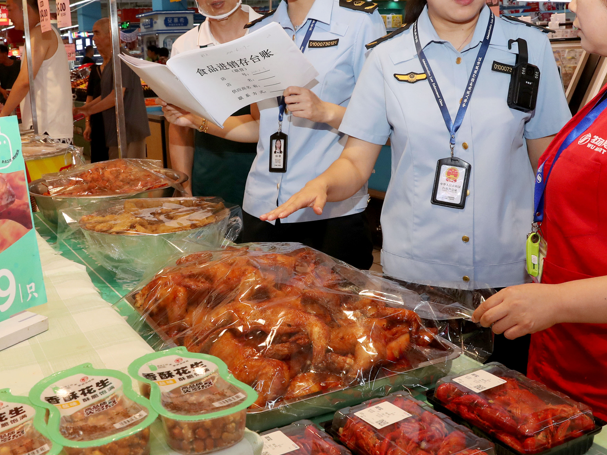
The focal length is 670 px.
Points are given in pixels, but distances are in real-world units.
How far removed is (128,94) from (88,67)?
15733 millimetres

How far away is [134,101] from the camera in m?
6.29

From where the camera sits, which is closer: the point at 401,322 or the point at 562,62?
the point at 401,322

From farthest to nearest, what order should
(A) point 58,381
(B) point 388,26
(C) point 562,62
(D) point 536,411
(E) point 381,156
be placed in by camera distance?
(B) point 388,26, (E) point 381,156, (C) point 562,62, (D) point 536,411, (A) point 58,381

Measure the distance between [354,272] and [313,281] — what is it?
0.17 metres

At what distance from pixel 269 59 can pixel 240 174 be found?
1.58m

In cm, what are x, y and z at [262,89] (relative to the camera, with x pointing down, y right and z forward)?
(-44, -13, 211)

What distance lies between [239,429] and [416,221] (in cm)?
123

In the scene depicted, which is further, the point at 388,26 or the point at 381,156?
the point at 388,26

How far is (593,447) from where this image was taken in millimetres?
1226

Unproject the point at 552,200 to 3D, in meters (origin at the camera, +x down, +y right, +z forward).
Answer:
(-0.07, 0.58, 1.61)

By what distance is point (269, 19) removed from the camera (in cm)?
278

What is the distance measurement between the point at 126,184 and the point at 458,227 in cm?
126

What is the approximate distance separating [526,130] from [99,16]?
3377 centimetres

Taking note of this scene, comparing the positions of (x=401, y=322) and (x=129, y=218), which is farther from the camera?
(x=129, y=218)

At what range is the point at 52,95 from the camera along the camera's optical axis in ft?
16.1

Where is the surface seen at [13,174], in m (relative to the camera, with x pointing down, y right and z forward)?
(-0.11, -0.58, 1.31)

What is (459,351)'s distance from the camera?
1385mm

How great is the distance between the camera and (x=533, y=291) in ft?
4.51

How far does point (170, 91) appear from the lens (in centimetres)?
221

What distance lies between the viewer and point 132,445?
0.88m

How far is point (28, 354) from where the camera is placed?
1244mm

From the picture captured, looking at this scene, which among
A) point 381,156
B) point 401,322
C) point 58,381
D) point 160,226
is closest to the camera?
point 58,381
